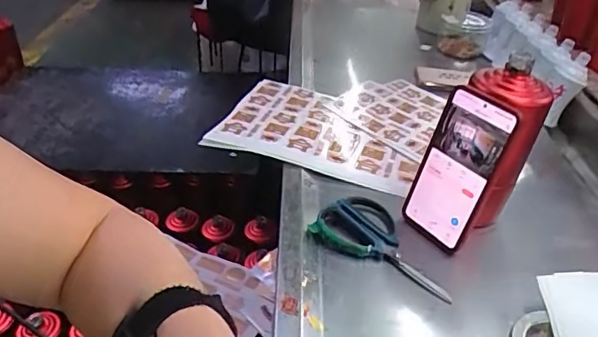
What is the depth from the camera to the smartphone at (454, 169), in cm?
53.8
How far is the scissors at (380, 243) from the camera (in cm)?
54.4
